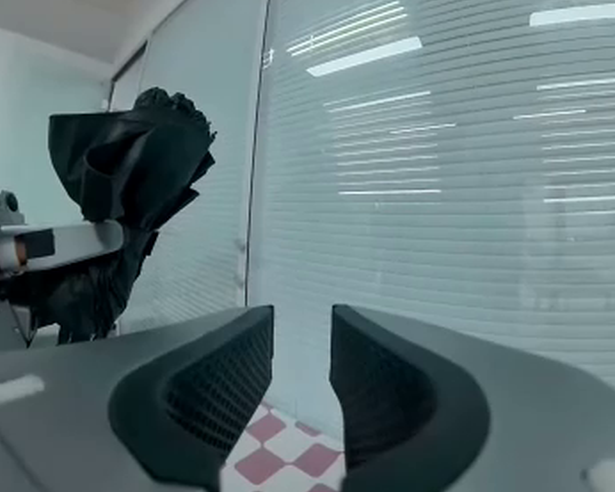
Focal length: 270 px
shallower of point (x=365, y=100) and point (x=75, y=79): point (x=365, y=100)
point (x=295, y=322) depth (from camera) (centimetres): 72.9
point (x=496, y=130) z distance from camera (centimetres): 40.6
